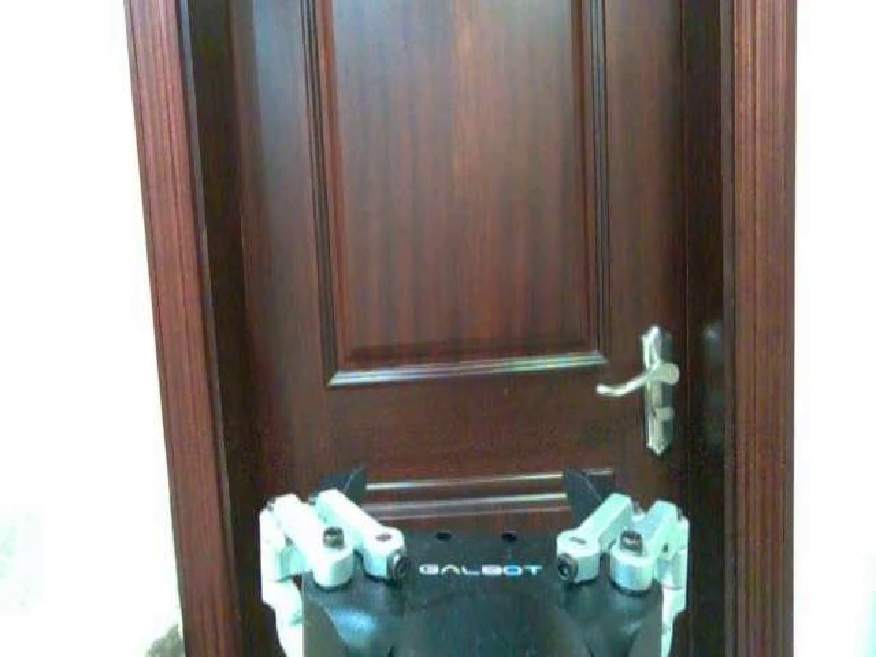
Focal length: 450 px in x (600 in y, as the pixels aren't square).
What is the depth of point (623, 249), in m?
0.669
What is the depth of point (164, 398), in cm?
59.6
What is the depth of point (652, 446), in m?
0.670
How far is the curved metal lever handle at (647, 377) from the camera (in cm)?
62.1
